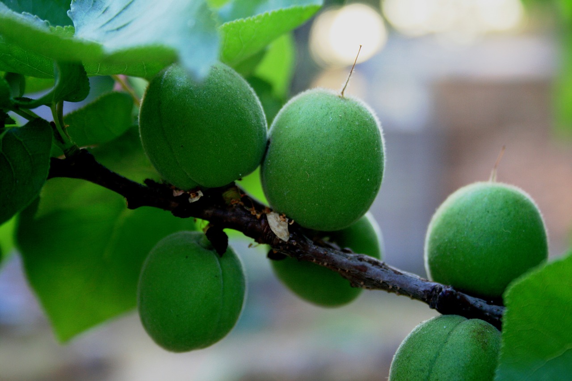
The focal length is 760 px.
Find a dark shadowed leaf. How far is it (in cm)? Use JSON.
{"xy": [100, 119], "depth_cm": 19.4}
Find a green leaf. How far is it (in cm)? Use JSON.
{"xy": [90, 244], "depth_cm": 22.7}
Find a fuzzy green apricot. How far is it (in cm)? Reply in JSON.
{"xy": [324, 159], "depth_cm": 18.0}
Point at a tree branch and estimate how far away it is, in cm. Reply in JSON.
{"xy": [261, 232], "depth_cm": 19.0}
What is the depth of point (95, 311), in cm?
23.4
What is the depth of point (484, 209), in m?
0.196
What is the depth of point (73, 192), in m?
0.220
